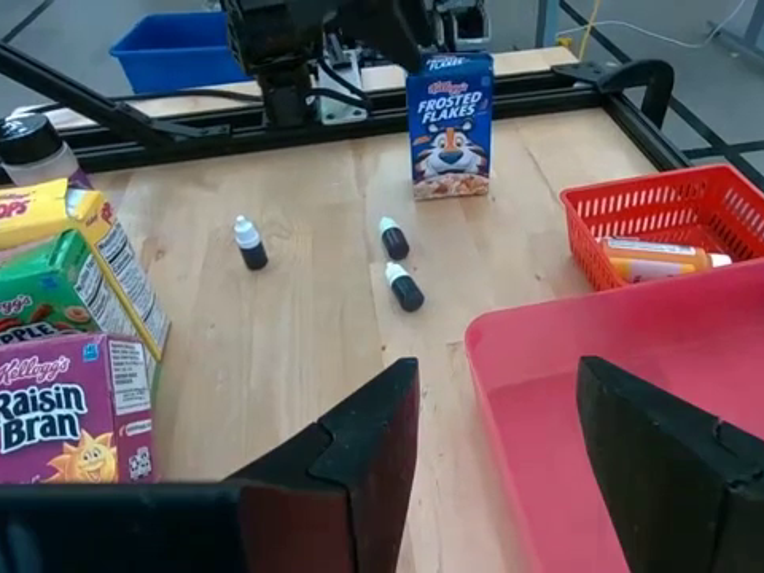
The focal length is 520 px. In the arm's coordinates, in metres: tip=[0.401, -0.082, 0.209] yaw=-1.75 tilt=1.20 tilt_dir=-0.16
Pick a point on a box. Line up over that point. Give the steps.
Box: pixel (449, 94)
Spot straight below the gripper: below the picture
Error right in the picture ≈ -0.011 m
Error up in the picture ≈ 0.355 m
Picture right, in the arm's axes = (cos(yaw), sin(yaw)) = (cos(-1.75), sin(-1.75)) = (-0.178, -0.984)
Picture up, in the arm's axes = (-sin(yaw), cos(yaw)) = (0.984, -0.178)
Move = error right * picture right + error up * picture up = -0.011 * (-0.178, -0.984) + 0.355 * (0.984, -0.178) = (0.351, -0.052) m
Target = tip + move = (0.401, -0.082) + (0.351, -0.052) = (0.752, -0.134) m
Distance to move = sqrt(0.351^2 + (-0.052)^2) = 0.355 m
Lined up before the move (within 0.02 m)? 0.355 >= 0.02, so no
